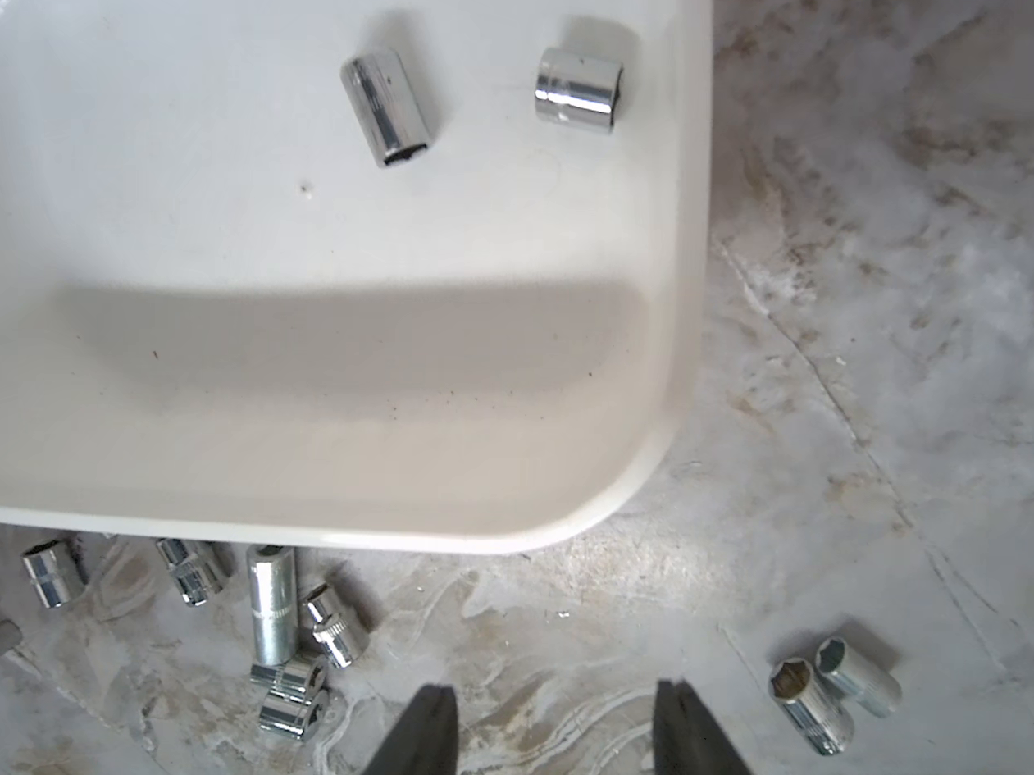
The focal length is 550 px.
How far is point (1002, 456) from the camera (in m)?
0.167
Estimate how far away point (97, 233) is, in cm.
20.1
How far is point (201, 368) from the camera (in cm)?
20.7
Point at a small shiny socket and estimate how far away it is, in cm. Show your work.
Position in the image: (577, 81)
Edges: (536, 81), (618, 98)
Size in pixels = sqrt((618 - 536)**2 + (98 - 81)**2) = 84 px
True size ~ 2.3 cm
Distance = focal length * true size / size in pixels = 550 * 2.3 / 84 = 15.1 cm
